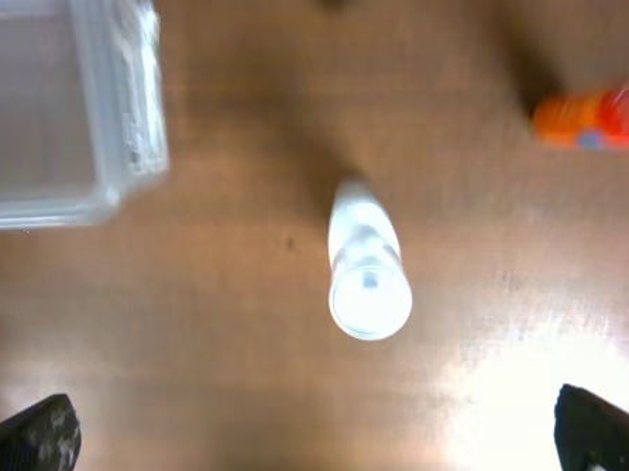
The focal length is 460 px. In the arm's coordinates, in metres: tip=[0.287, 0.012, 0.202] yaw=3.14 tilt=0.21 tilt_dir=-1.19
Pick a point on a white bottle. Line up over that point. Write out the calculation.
White bottle: at (368, 286)
Going straight down, the gripper lands at: (325, 231)
Gap right in the picture: about 0.020 m
Gap up in the picture: about 0.005 m (measured in the arm's xy plane; from this camera angle, the point appears below the landing spot)
Picture right, in the arm's axes = (cos(yaw), sin(yaw)) = (cos(3.14), sin(3.14)) = (-1.000, 0.002)
Picture up, in the arm's axes = (-sin(yaw), cos(yaw)) = (-0.002, -1.000)
Move = gap right * picture right + gap up * picture up = 0.020 * (-1.000, 0.002) + 0.005 * (-0.002, -1.000) = (-0.020, -0.005) m
Target = tip + move = (0.287, 0.012) + (-0.020, -0.005) = (0.267, 0.007) m
Distance to move = sqrt((-0.020)^2 + (-0.005)^2) = 0.021 m
Lined up before moving (within 0.02 m)? 0.021 >= 0.02, so no
